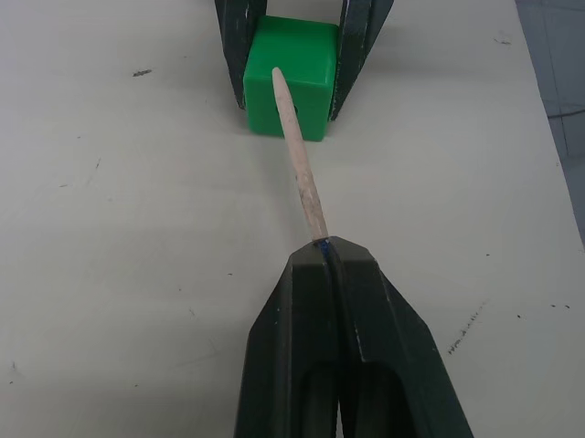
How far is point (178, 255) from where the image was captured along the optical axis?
0.121 meters

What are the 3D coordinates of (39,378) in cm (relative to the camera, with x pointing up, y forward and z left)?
(-4.7, 10.4, 7.4)

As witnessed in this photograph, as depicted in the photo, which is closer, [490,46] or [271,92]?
[271,92]

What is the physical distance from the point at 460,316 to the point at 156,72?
0.510ft

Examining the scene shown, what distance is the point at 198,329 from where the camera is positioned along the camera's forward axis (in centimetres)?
11.0

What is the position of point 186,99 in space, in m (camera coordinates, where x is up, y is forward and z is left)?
(0.051, 0.151, 0.045)

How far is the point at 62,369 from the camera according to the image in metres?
0.105

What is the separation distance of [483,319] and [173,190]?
115 mm

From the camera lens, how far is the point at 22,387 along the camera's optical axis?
0.103m

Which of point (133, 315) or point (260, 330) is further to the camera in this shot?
point (133, 315)

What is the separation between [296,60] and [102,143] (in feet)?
0.273

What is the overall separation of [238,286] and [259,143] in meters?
0.057

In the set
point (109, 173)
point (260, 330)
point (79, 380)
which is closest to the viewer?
point (260, 330)

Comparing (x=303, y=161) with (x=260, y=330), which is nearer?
(x=260, y=330)

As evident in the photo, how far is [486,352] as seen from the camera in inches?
4.32

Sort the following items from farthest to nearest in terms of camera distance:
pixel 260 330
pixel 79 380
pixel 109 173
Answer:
pixel 109 173 → pixel 79 380 → pixel 260 330

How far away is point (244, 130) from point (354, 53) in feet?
0.167

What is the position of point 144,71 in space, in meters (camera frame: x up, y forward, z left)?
(0.066, 0.158, 0.066)

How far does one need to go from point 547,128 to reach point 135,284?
0.173 m

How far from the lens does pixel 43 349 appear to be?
107 millimetres

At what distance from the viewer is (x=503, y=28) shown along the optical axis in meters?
0.174

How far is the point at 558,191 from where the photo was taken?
0.136m

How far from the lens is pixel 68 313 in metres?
0.112
